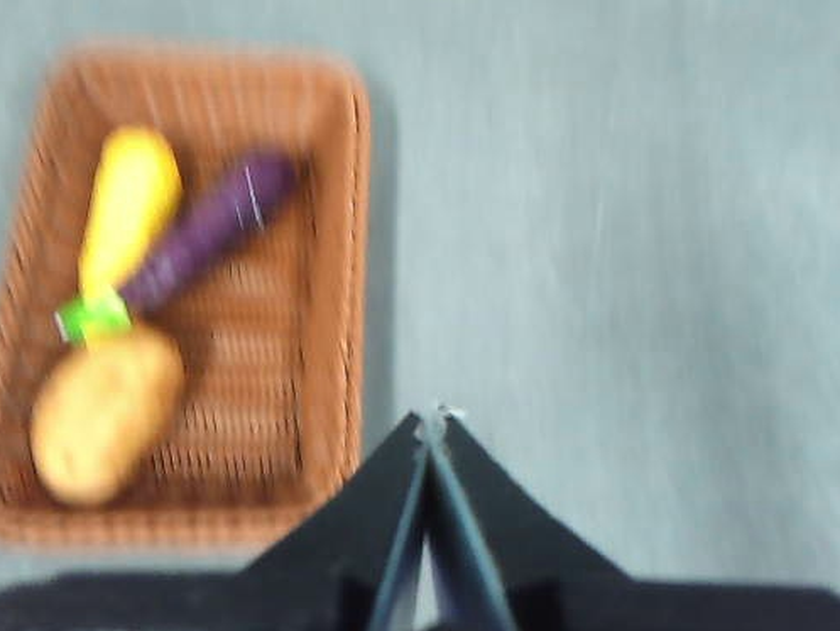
**Question:** Does the purple eggplant have to move left or right to be centred horizontally in the picture?
**Answer:** right

**Question:** For grasp planning: is the width of the purple eggplant less than 5.2 cm?
**Answer:** Yes

**Question:** To reach the yellow corn cob, which vertical direction in the picture must the brown potato travel?
**Answer:** up

**Question:** Which way sideways should the yellow corn cob move so that it sits halfway across the photo horizontally?
**Answer:** right

**Question:** Which way, right or left, should the brown potato be shifted to be centred horizontally in the image?
**Answer:** right

